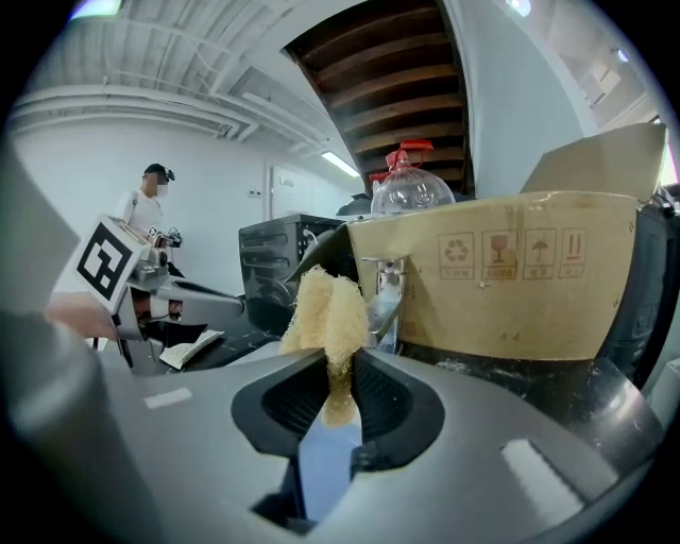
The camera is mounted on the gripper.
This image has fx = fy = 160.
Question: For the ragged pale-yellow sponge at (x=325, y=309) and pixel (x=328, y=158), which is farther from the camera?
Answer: Pixel (x=328, y=158)

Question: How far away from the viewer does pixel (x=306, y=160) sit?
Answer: 2.688 m

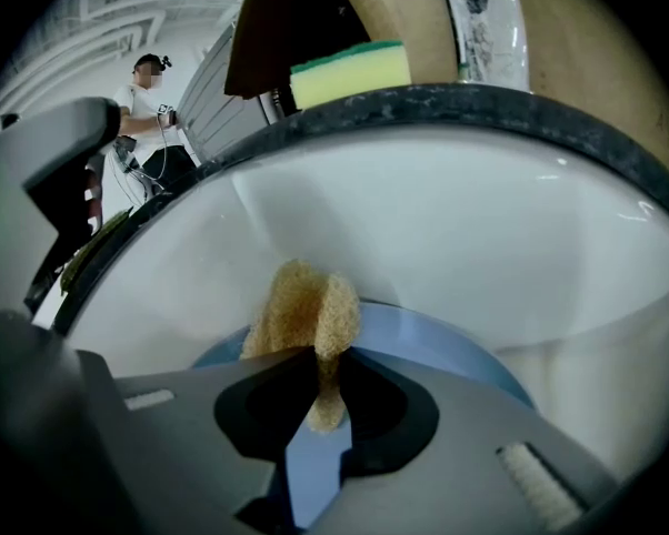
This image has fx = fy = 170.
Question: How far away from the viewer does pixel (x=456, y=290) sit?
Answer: 0.089 m

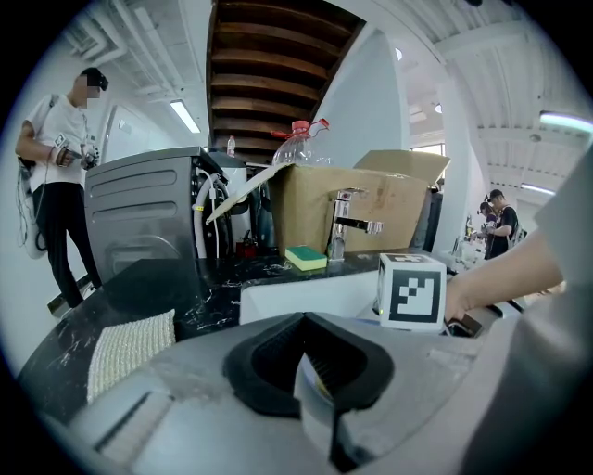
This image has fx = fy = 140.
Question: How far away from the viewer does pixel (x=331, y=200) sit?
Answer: 0.326 m

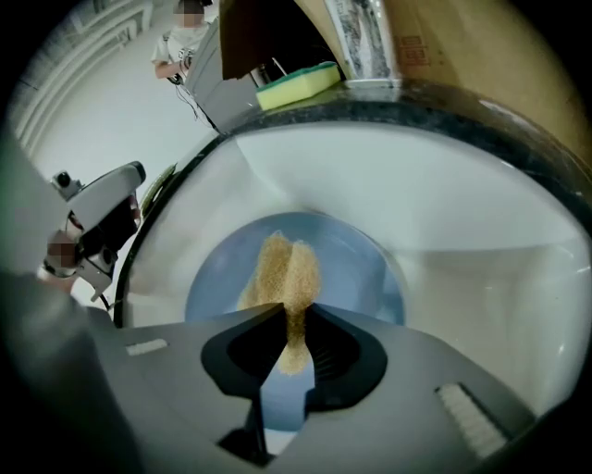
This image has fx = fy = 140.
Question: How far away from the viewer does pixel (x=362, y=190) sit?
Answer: 0.120 m

